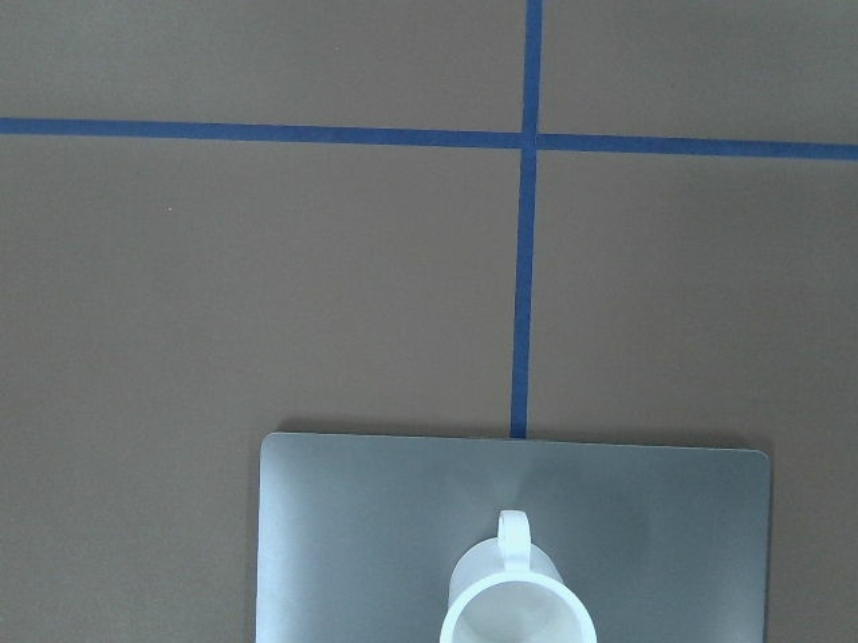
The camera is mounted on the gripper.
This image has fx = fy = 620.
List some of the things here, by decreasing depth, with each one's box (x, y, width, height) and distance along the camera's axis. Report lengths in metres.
gray metal plate: [257, 433, 514, 210]; 0.373 m
white mug: [440, 510, 157, 133]; 0.358 m

